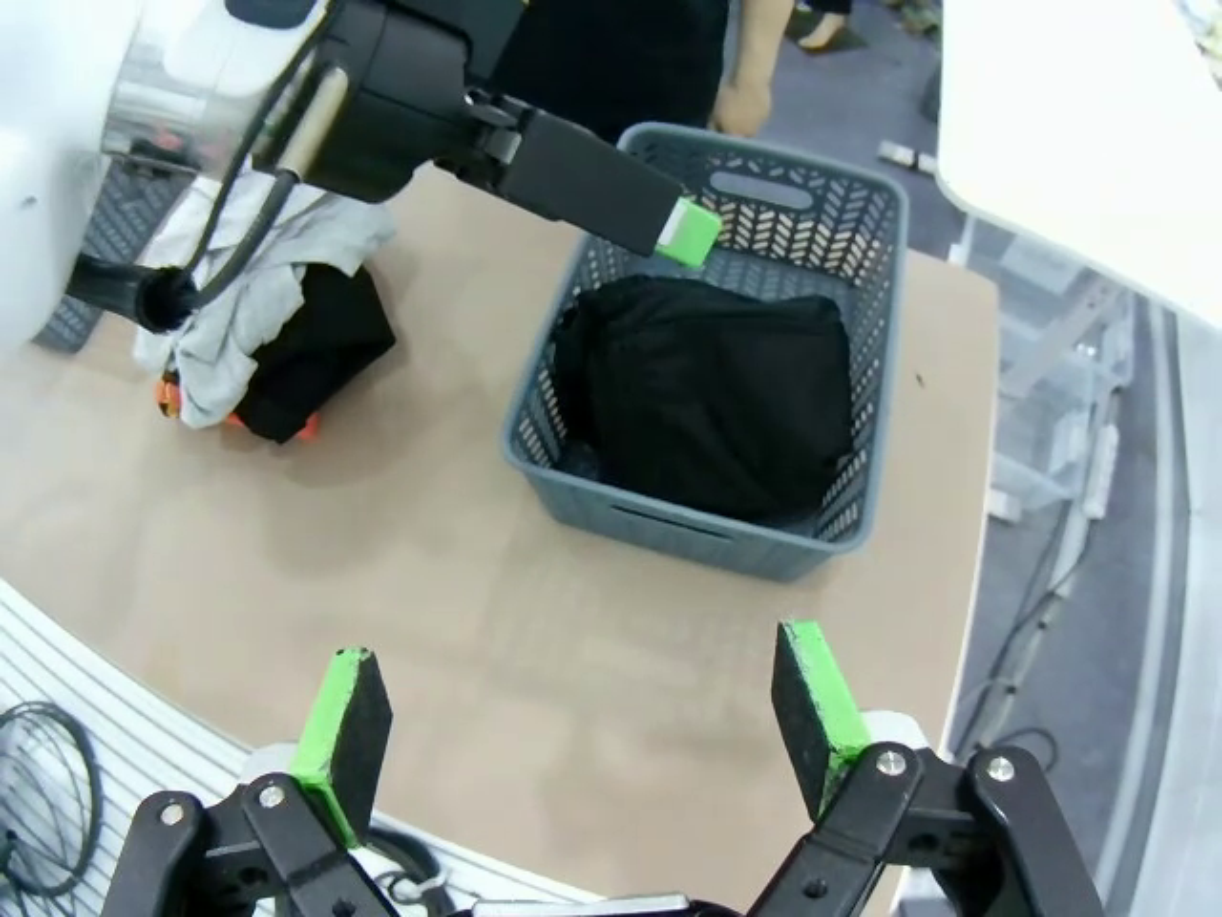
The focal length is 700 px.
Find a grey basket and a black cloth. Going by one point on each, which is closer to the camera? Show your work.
Grey basket: pixel (812, 224), depth ≈ 53.4 cm
Black cloth: pixel (707, 392), depth ≈ 42.7 cm
Compare the depths: 42.7 < 53.4
Closer to the camera: black cloth
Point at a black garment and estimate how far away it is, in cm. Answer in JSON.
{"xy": [608, 65], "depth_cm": 70.8}
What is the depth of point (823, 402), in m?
0.423
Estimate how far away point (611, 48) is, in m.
0.689
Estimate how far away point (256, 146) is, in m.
0.163
